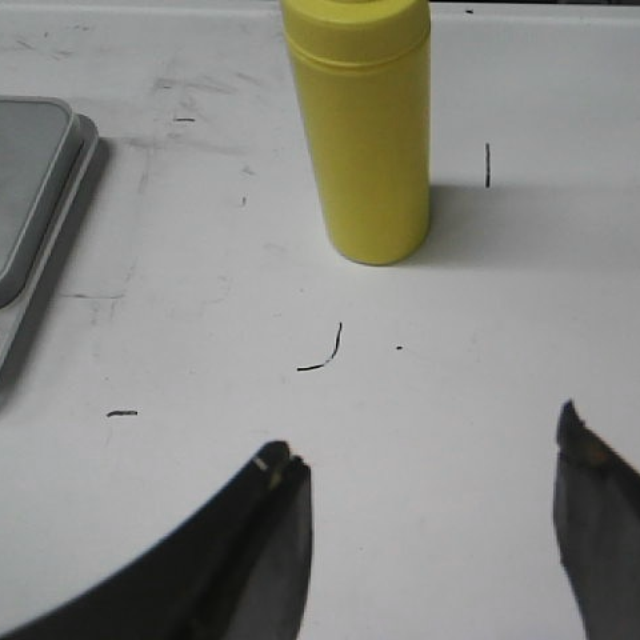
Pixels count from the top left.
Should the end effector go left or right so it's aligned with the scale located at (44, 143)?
left
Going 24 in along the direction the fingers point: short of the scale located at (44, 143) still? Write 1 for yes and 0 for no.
0
